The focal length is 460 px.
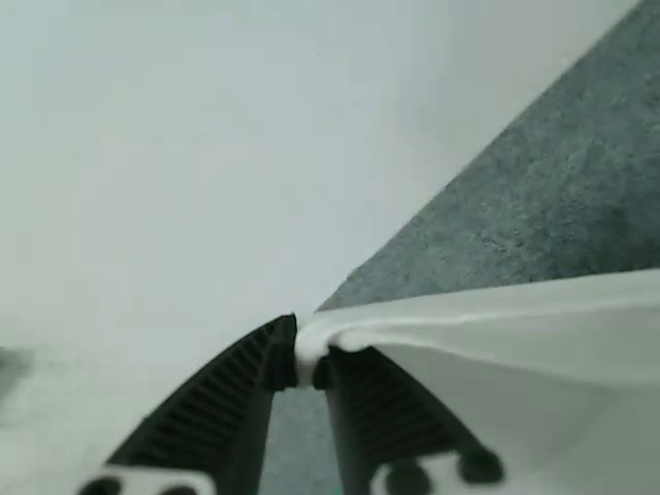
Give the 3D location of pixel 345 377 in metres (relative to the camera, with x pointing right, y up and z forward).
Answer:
(0.004, -0.030, 0.107)

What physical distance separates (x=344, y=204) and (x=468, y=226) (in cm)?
11.8

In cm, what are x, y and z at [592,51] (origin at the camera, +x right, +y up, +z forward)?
(23.3, 17.4, 41.2)

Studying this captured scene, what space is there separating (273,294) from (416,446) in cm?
42.4

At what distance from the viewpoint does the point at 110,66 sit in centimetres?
33.1

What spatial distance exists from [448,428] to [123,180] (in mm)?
364

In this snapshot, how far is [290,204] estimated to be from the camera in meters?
0.440

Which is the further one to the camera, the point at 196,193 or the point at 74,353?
the point at 74,353

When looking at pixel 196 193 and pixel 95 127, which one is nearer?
pixel 95 127

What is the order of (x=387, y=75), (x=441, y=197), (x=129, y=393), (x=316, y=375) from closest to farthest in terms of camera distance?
(x=316, y=375) → (x=387, y=75) → (x=441, y=197) → (x=129, y=393)

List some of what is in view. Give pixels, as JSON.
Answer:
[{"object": "white shirt", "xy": [495, 341]}]

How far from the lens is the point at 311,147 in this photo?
1.350ft

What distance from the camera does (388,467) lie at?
0.076 meters

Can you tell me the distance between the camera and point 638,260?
0.314 metres

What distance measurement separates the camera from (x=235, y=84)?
36.3 cm

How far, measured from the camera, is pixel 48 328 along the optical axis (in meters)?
0.448

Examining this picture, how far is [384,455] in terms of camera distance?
0.271 ft

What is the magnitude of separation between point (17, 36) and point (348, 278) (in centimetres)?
34.9
